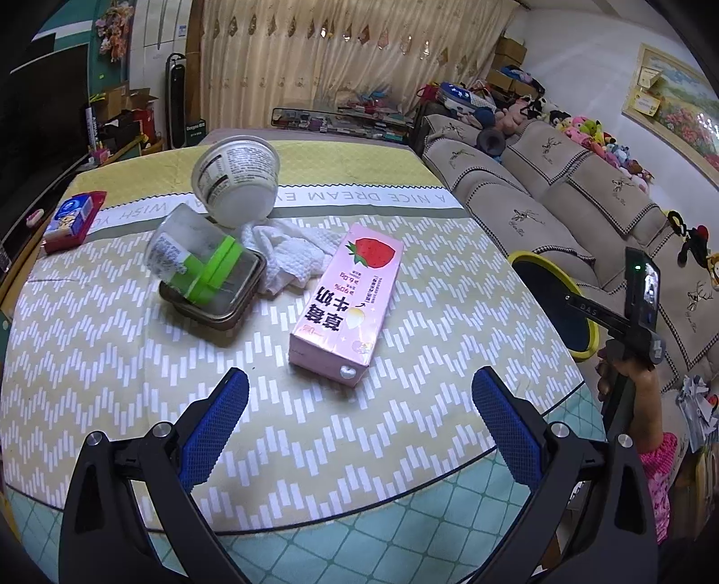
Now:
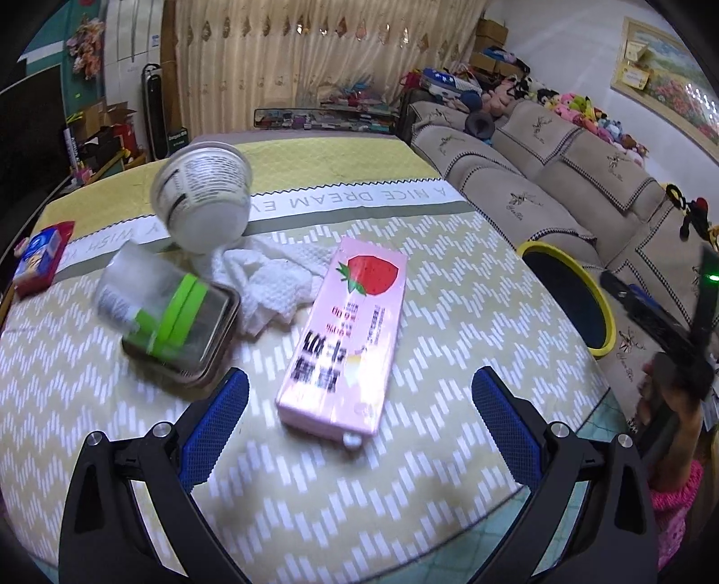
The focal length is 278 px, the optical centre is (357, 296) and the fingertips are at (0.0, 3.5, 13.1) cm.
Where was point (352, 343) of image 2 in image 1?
[354, 299]
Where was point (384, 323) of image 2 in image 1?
[380, 289]
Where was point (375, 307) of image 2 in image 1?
[374, 277]
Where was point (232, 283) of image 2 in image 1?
[259, 250]
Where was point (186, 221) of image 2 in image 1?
[223, 198]
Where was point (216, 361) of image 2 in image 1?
[241, 309]
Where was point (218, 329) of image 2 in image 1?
[248, 281]
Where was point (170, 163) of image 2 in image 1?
[214, 149]
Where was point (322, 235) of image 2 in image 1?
[334, 224]
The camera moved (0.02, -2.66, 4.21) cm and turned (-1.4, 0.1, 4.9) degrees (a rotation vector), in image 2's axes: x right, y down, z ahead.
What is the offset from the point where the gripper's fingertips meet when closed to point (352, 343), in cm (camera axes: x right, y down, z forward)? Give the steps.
In image 1: (354, 299)
Lens distortion: small
Without the rotation = (354, 299) rotated by (1.4, -0.1, -4.9) degrees = (353, 292)
Parallax in y = 292 - 343 = -51 px
Pixels from centre = 292 - 296 = -4 px
Depth = (focal length · move down - pixels from centre · move ahead) / parallax = (278 · (-2.66) - (-4) · 4.21) / (-51) = (-739.48 - (-16.84)) / (-51) = -722.64 / (-51) = 14.2 cm
Right of the camera = (x - centre x) · depth / focal length = (352 - 357) · 14.2 / 278 = -0.3 cm
Down from the camera = (y - centre y) · depth / focal length = (343 - 296) · 14.2 / 278 = 2.4 cm
Offset = (right, down, depth) - fingertips = (-0.3, 2.4, 14.2) - (0.0, 3.5, 13.1) = (-0.3, -1.1, 1.1) cm
Would closing now pinch that exact spot? maybe
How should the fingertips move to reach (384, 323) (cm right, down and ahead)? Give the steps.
In image 1: (380, 289)
Lens distortion: small
Without the rotation = (380, 289) rotated by (1.4, -0.1, -4.9) degrees = (379, 280)
Parallax in y = 280 - 323 = -43 px
Pixels from centre = 280 - 296 = -16 px
Depth = (focal length · move down - pixels from centre · move ahead) / parallax = (278 · (-2.66) - (-16) · 4.21) / (-43) = (-739.48 - (-67.36)) / (-43) = -672.12 / (-43) = 15.6 cm
Right of the camera = (x - centre x) · depth / focal length = (384 - 357) · 15.6 / 278 = 1.5 cm
Down from the camera = (y - centre y) · depth / focal length = (323 - 296) · 15.6 / 278 = 1.5 cm
Offset = (right, down, depth) - fingertips = (1.5, 1.5, 15.6) - (0.0, 3.5, 13.1) = (1.5, -2.0, 2.5) cm
Would closing now pinch that exact spot? no
